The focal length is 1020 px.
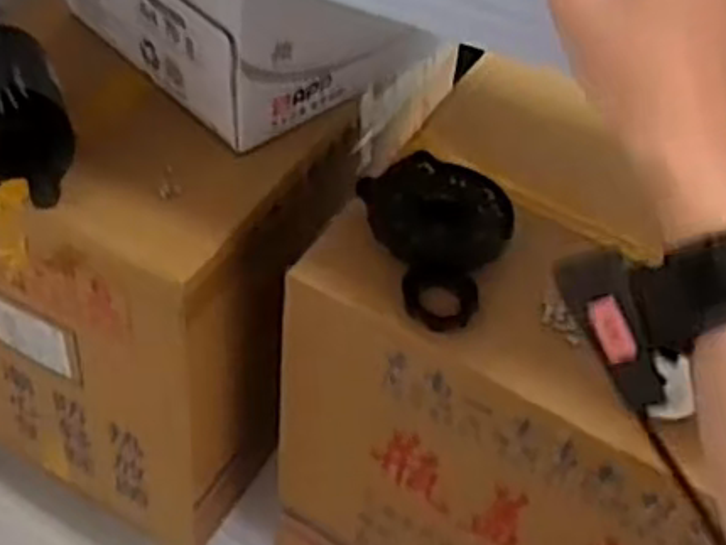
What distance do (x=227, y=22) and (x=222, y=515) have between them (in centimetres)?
61.7

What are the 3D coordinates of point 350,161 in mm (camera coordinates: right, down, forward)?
(-14, -114, 1033)

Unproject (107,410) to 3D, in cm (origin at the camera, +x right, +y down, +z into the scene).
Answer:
(-26.7, 14.4, 105.2)

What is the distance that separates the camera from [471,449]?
88.1cm

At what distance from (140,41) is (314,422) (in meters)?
0.412

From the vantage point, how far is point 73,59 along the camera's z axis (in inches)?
47.03

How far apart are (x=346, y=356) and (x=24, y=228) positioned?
0.316 metres

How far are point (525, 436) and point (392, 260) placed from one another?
16.9 centimetres

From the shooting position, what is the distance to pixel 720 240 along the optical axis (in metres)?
0.427

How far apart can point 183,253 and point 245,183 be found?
10.6cm

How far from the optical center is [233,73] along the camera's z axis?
34.82 inches

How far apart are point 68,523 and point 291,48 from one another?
0.746 m

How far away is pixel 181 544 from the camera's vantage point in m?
1.155

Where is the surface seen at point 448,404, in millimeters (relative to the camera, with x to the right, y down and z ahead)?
(65, 104, 854)

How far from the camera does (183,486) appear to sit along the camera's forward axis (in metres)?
1.080

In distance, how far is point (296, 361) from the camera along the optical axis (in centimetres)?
92.5

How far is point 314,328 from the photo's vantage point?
87.0cm

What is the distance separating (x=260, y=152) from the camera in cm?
95.7
